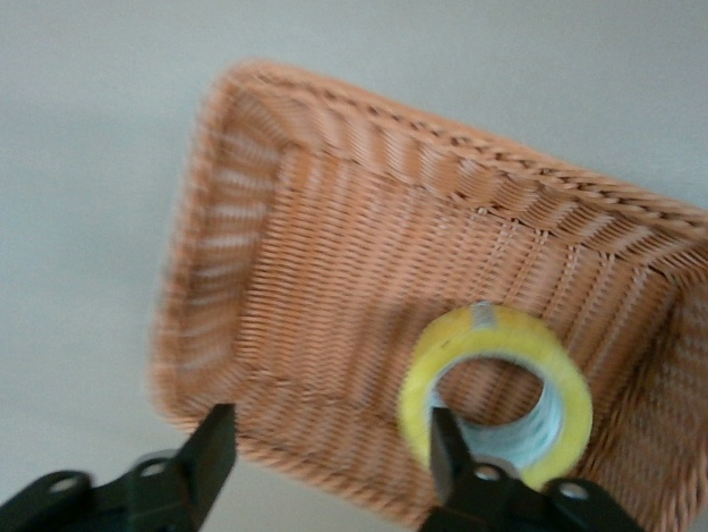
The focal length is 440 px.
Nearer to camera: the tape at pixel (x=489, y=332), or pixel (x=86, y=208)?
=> tape at pixel (x=489, y=332)
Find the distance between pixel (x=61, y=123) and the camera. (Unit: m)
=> 0.337
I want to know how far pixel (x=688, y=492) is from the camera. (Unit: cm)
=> 24.7
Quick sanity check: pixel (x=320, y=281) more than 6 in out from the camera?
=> yes
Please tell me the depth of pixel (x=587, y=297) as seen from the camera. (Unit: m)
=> 0.288
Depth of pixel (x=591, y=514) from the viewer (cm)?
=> 9.3
